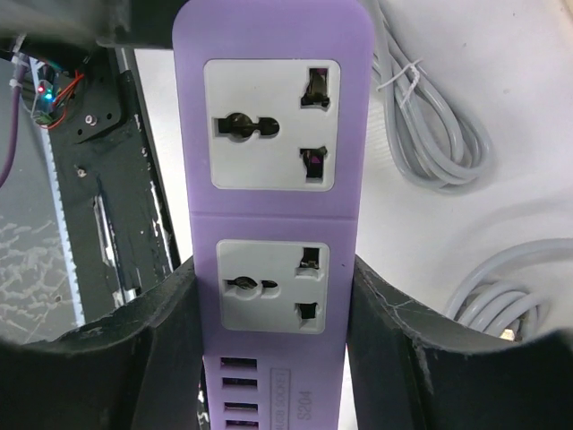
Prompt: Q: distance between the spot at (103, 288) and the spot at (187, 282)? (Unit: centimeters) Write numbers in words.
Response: Thirty centimetres.

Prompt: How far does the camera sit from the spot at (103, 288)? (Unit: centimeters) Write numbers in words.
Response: Thirty-seven centimetres.

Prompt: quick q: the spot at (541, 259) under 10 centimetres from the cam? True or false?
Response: False.

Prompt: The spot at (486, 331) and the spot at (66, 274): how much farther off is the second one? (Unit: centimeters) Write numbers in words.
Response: Sixteen centimetres.

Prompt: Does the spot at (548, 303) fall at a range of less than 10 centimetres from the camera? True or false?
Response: False.

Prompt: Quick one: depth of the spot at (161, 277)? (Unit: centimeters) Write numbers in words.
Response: Thirty-five centimetres.

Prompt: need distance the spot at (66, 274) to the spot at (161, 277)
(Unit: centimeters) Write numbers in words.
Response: Twelve centimetres.

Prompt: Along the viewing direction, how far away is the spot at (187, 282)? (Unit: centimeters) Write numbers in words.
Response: Eleven centimetres.

